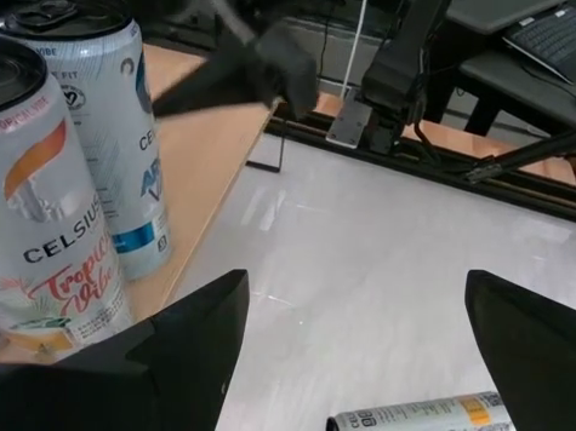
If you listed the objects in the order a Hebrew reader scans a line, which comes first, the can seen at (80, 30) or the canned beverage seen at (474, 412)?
the canned beverage

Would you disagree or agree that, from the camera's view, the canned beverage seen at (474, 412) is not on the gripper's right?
disagree

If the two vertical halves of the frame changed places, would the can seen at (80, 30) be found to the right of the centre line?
yes

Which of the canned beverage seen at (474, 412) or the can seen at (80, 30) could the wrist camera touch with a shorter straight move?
the can

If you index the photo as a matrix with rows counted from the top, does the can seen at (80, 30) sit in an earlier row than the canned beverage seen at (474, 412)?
yes

